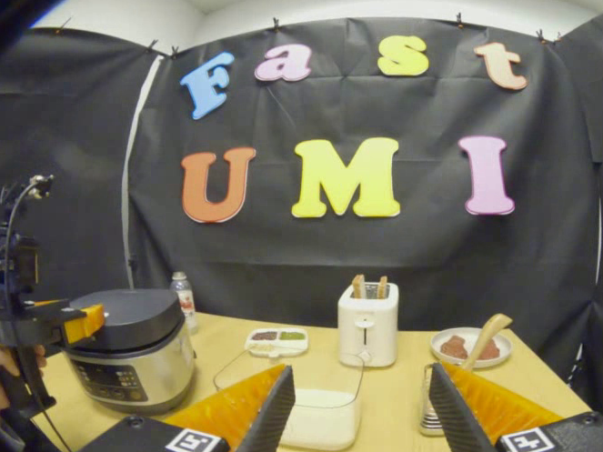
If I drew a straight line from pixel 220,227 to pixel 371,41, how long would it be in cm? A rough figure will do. Around 103 centimeters.
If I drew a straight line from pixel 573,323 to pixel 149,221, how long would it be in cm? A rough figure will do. Around 161 centimeters.
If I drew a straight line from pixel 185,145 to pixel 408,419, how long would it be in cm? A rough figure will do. Around 117 centimeters.
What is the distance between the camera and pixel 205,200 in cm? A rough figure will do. Pixel 205,200 sits about 101 centimeters away.
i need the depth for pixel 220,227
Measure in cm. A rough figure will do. Somewhere near 100 centimeters.
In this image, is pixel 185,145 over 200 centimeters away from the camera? No.
